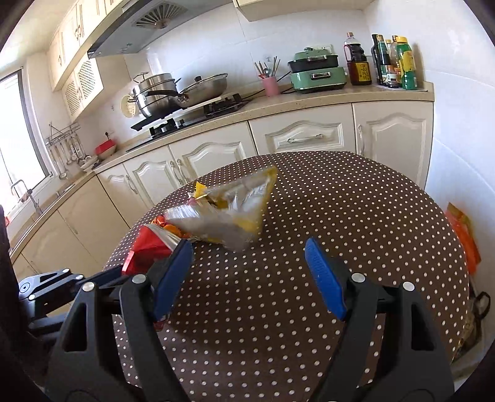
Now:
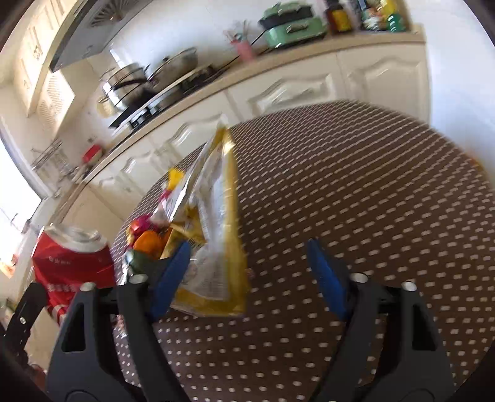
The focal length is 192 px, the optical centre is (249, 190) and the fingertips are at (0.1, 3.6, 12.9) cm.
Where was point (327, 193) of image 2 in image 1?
[322, 220]
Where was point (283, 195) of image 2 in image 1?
[286, 218]
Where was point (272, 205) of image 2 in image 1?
[277, 223]
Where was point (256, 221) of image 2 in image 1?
[263, 232]
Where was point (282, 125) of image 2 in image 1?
[295, 162]
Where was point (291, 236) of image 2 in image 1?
[289, 245]
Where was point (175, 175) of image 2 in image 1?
[200, 188]
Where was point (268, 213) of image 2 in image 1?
[273, 228]
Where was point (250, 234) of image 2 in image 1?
[258, 241]
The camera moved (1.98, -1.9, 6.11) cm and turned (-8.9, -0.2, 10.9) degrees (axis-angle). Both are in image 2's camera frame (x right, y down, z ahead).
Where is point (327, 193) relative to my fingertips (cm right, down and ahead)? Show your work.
Match in image 1: (322, 220)
Lens distortion: small
Without the rotation = (322, 220) rotated by (8.9, 0.2, -10.9) degrees = (324, 176)
Disparity in y = 176 - 193 = -17 px
Pixels from centre = 176 - 190 = -14 px
Depth = (focal length · move down - pixels from centre · move ahead) / disparity = (192 · (-1.9) - (-14) · 6.11) / (-17) = (-364.8 - (-85.54)) / (-17) = -279.26 / (-17) = 16.4 cm
Right of the camera ≈ 7.2 cm
Down from the camera ≈ 0.3 cm
Offset = (right, down, depth) - fingertips = (7.2, 0.3, 16.4) - (0.1, 3.6, 12.9) = (7.1, -3.3, 3.5) cm
Would closing now pinch that exact spot? no
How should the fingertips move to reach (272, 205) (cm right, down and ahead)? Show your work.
Match in image 1: (277, 223)
Lens distortion: small
Without the rotation = (277, 223) rotated by (8.9, 0.2, -10.9) degrees = (280, 187)
Disparity in y = 187 - 205 = -18 px
Pixels from centre = 187 - 190 = -3 px
Depth = (focal length · move down - pixels from centre · move ahead) / disparity = (192 · (-1.9) - (-3) · 6.11) / (-18) = (-364.8 - (-18.33)) / (-18) = -346.47 / (-18) = 19.2 cm
Right of the camera = (x - centre x) · depth / focal length = (272 - 249) · 19.2 / 192 = 2.3 cm
Down from the camera = (y - centre y) · depth / focal length = (205 - 190) · 19.2 / 192 = 1.5 cm
Offset = (right, down, depth) - fingertips = (2.3, 1.5, 19.2) - (0.1, 3.6, 12.9) = (2.2, -2.1, 6.3) cm
Would closing now pinch that exact spot? no
